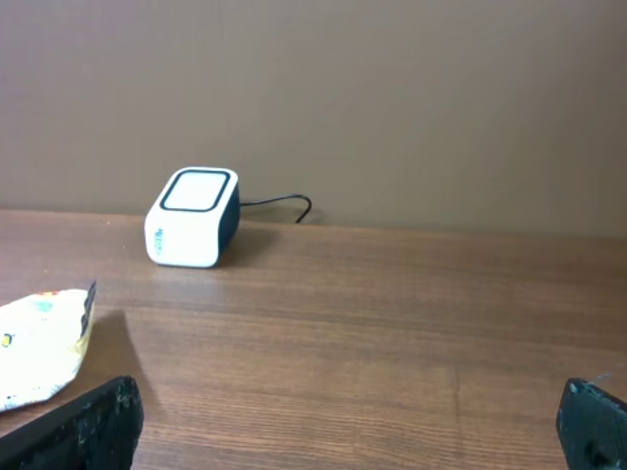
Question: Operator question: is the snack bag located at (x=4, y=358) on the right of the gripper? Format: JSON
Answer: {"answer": false}

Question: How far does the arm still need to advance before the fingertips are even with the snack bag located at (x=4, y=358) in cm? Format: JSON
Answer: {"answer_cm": 17.2}

